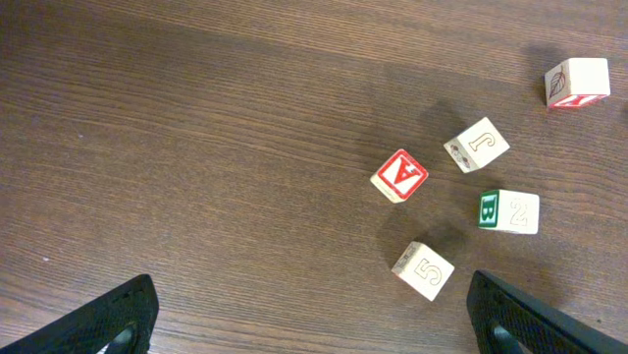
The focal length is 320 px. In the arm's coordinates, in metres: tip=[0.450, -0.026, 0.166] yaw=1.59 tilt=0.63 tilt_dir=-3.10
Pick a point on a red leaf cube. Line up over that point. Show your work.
Red leaf cube: pixel (578, 81)
Spot straight below the gripper: (316, 254)
Gap right in the image ≈ 0.211 m
Gap up in the image ≈ 0.139 m
Image right, in the arm's axes = (cos(yaw), sin(yaw)) = (cos(1.59), sin(1.59)) = (-0.019, 1.000)
Image up, in the arm's axes = (-sin(yaw), cos(yaw)) = (-1.000, -0.019)
Move = gap right · image right + gap up · image up = 0.211 · (-0.019, 1.000) + 0.139 · (-1.000, -0.019) = (-0.143, 0.208) m
New position = tip + move = (0.450, -0.026) + (-0.143, 0.208) = (0.307, 0.182) m
Distance to move = √((-0.143)² + 0.208²) = 0.252 m
Lined up before moving (within 0.02 m)? 0.252 ≥ 0.02, so no
